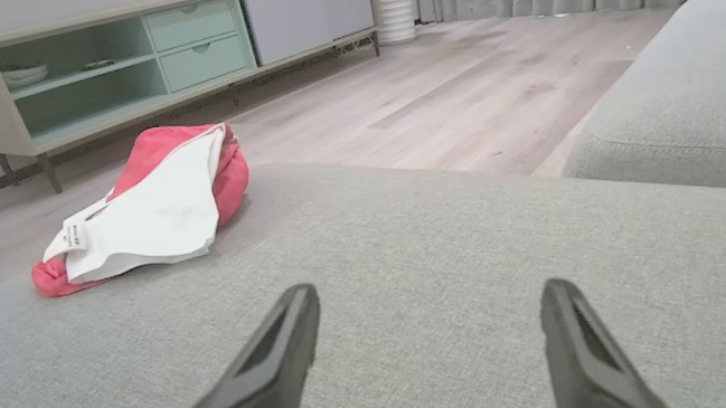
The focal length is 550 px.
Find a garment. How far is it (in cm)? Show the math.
Location: (176, 198)
Opposite edges: (95, 283), (230, 129)
Size in pixels = sqrt((230 - 95)^2 + (283 - 129)^2) = 205 px
Actual size ≈ 16.0 cm
Depth = focal length * actual size / size in pixels = 550 * 16.0 / 205 = 42.9 cm
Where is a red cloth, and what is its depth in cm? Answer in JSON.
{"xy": [156, 142], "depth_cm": 49.8}
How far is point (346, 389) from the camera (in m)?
0.259
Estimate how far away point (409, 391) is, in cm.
25.0
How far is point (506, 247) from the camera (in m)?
0.344
